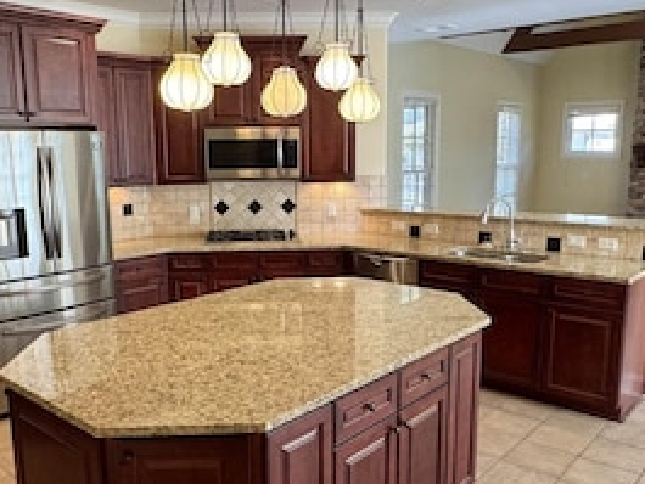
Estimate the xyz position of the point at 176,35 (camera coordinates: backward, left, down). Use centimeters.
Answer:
(-508, 119, -164)

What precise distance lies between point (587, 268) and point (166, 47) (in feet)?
11.8

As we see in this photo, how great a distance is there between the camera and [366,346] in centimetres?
223

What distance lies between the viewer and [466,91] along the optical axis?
867 centimetres

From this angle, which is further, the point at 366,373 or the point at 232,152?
the point at 232,152

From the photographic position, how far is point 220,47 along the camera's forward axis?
2243 millimetres

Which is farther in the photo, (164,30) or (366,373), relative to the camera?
(164,30)

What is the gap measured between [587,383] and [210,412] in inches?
109

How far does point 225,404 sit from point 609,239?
10.2ft

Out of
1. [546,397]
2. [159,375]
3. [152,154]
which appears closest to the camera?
[159,375]

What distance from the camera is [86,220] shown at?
3.88 meters

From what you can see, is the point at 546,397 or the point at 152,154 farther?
the point at 152,154

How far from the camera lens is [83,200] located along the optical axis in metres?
3.86

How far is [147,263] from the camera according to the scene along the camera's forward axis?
4539 millimetres

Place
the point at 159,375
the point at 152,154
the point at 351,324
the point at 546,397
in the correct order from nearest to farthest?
the point at 159,375 → the point at 351,324 → the point at 546,397 → the point at 152,154

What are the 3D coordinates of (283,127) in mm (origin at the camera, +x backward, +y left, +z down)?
(-5005, 322, -886)

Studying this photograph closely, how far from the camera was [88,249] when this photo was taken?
3.90 m

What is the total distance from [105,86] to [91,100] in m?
0.56

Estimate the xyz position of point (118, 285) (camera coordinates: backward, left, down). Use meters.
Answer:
(-4.26, 1.41, 0.31)

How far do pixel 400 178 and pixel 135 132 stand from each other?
12.8 feet

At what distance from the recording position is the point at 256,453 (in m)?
1.72

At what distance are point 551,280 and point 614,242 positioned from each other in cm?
55

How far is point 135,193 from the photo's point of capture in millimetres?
5076
